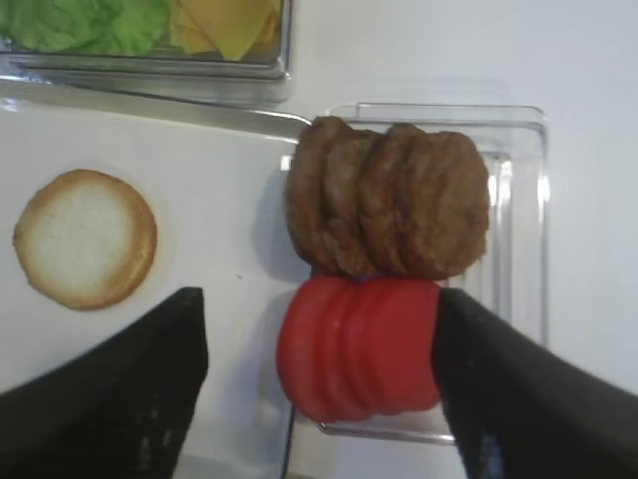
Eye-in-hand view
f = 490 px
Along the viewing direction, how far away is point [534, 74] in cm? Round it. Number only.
34
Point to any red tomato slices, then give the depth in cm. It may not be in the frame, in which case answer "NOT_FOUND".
[359, 344], 28cm
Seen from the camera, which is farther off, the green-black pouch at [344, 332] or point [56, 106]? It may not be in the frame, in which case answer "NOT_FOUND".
NOT_FOUND
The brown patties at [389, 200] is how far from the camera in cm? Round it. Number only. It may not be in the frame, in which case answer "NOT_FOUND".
27
